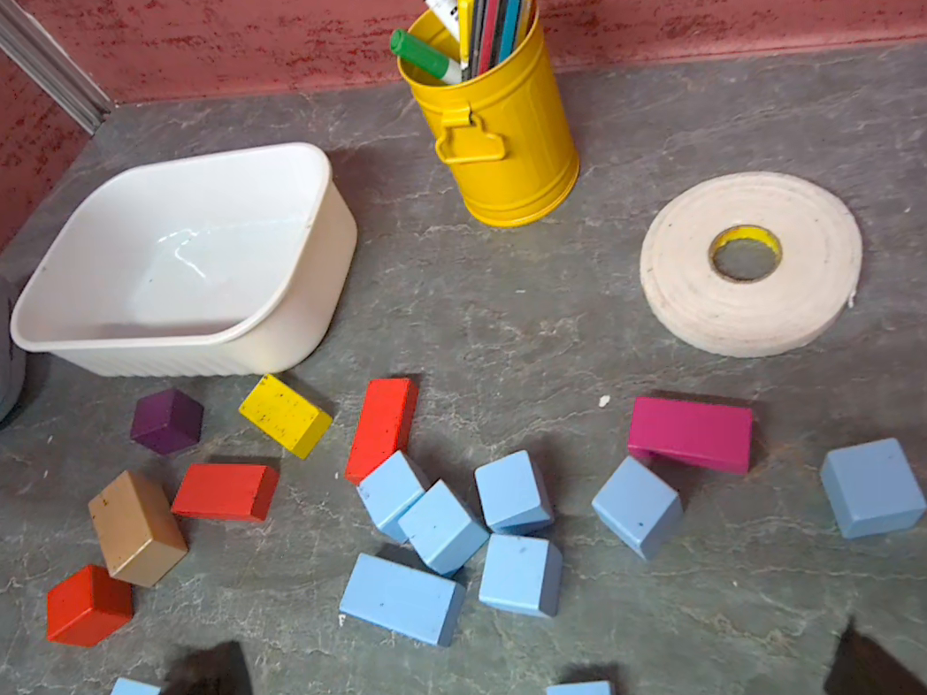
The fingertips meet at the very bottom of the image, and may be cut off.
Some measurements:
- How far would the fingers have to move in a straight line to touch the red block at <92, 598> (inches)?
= 14.1
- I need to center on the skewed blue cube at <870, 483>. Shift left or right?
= right
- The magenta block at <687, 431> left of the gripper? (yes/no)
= No.
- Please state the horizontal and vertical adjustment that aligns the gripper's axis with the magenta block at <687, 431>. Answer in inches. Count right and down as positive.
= (3.1, 3.4)
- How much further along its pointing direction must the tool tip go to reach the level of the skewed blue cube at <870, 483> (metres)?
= 0.143
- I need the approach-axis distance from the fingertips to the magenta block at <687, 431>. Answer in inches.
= 7.6
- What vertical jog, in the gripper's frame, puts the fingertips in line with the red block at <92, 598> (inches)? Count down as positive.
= 7.2
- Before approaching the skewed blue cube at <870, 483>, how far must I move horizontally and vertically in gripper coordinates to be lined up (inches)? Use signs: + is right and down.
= (5.7, 3.1)
